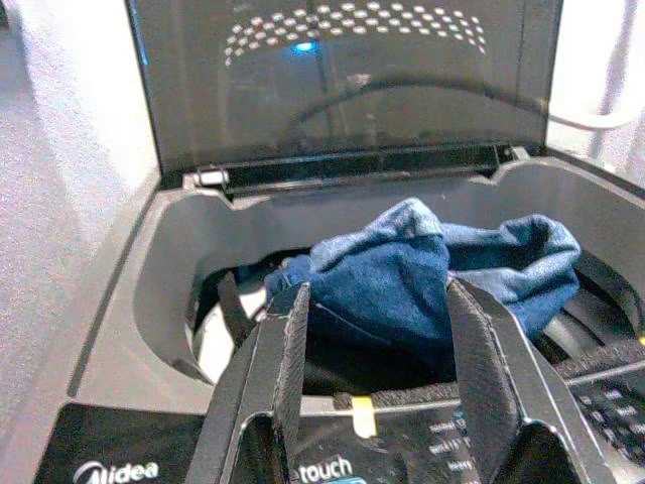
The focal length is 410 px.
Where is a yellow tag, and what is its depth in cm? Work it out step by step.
Position in the image: (361, 403)
Edge pixels: (361, 396), (365, 437)
Size in the image = √((365 - 361)² + (437 - 396)²) = 41 px
True size ≈ 1.8 cm
Depth = focal length · true size / size in the image = 410 · 1.8 / 41 = 18.0 cm
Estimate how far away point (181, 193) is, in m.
0.392
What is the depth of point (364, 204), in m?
0.436
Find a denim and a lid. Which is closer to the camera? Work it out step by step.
Denim: at (377, 277), depth ≈ 25.7 cm
Lid: at (256, 81), depth ≈ 40.5 cm
Depths: 25.7 < 40.5
Closer: denim
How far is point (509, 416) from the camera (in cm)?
6.7
